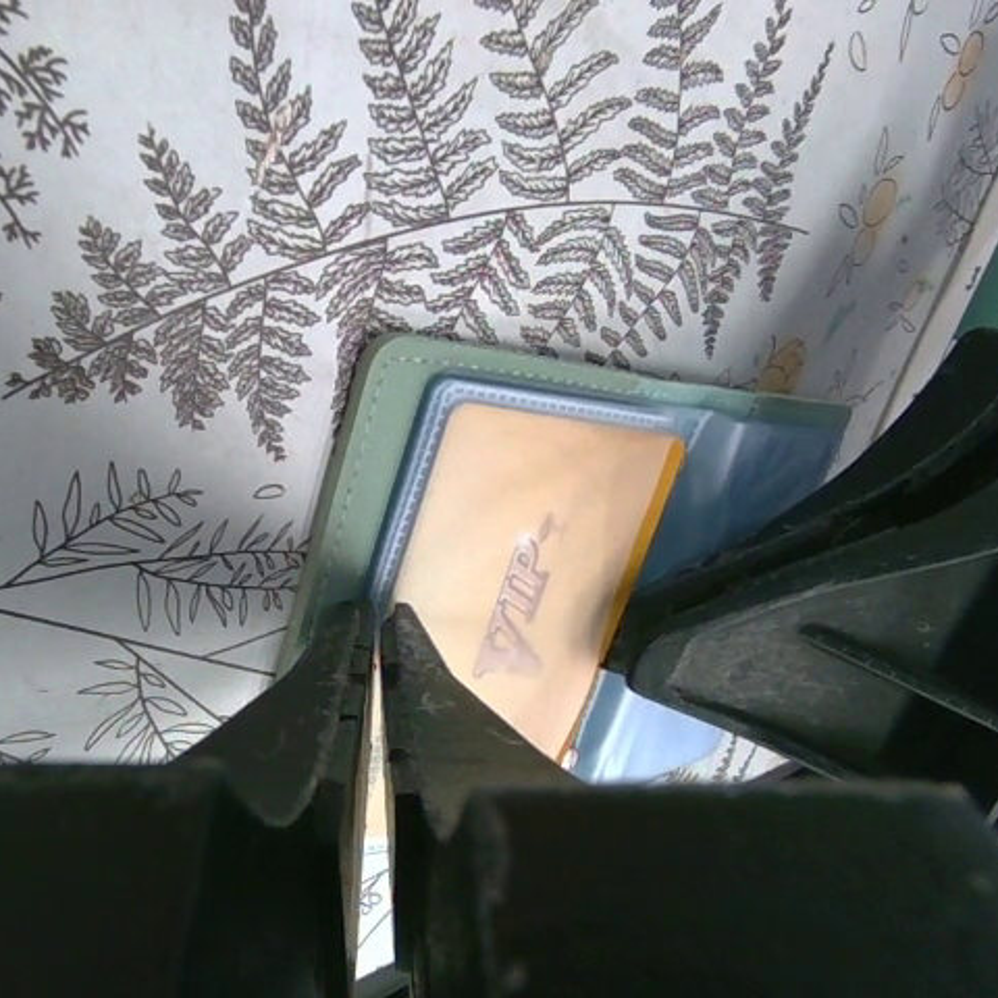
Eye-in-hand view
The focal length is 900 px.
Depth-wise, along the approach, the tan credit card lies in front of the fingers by 2.4 cm.
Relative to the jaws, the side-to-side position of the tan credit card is 3.1 cm right.
